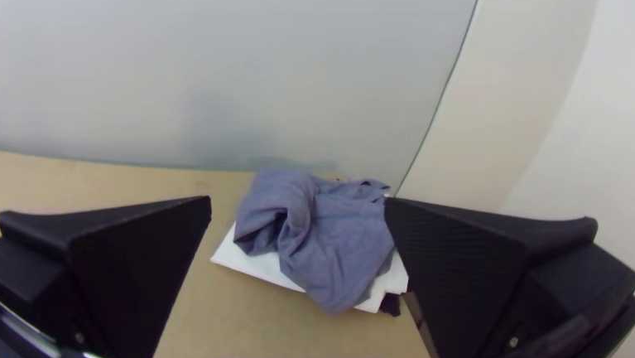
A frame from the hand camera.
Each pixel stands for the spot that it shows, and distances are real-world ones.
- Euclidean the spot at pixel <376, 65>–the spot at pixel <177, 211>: 0.58 m.
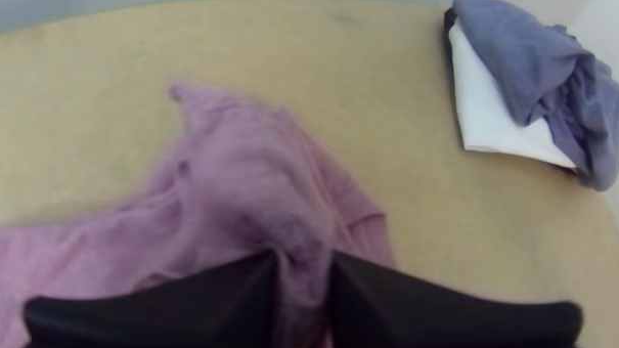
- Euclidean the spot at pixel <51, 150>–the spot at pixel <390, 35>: 0.34 m.
